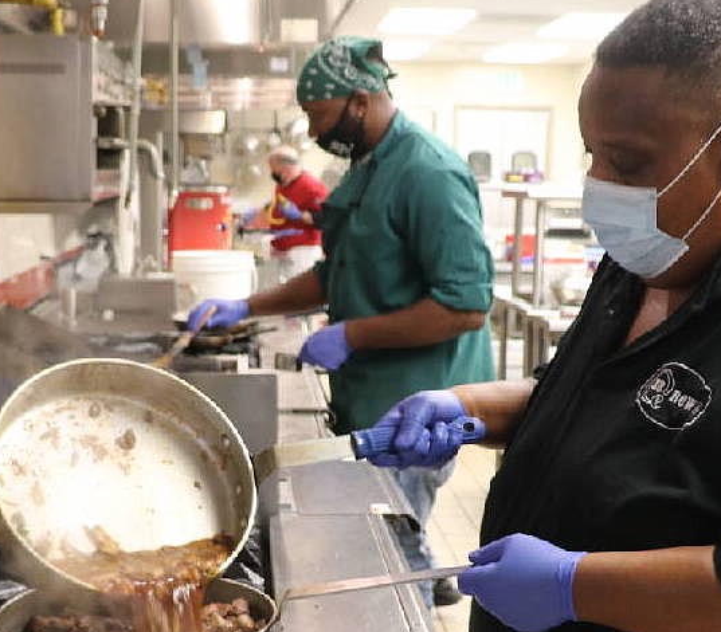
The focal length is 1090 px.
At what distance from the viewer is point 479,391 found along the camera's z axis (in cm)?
172

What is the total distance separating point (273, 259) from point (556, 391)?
18.3 ft

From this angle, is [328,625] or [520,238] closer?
[328,625]

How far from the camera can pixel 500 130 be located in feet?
49.6

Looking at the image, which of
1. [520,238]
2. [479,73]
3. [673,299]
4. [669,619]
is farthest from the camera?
[479,73]

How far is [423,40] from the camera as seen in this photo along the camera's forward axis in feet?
40.6

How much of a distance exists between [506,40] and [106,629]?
11.8 m

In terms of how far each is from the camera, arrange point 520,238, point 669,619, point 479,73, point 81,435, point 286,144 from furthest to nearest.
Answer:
1. point 479,73
2. point 286,144
3. point 520,238
4. point 81,435
5. point 669,619

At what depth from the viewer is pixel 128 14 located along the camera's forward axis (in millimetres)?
4423

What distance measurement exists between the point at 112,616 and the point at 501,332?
5.18 m

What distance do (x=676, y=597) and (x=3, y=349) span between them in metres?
1.74

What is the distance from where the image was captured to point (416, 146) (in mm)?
2765

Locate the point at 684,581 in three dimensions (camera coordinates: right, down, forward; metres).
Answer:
(0.31, 0.26, 1.07)

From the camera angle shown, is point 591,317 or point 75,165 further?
point 75,165

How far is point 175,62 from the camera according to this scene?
3784 mm

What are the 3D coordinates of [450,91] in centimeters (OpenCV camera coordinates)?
(122, -304, 1493)

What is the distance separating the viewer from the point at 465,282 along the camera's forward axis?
8.76ft

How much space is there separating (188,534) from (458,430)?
431 mm

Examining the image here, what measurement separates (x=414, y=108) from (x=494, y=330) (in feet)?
21.1

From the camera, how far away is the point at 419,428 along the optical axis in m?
1.61

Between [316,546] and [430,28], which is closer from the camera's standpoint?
[316,546]

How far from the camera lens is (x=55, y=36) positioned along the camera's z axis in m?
2.96

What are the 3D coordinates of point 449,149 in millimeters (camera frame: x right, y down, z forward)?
(225, -423, 2799)
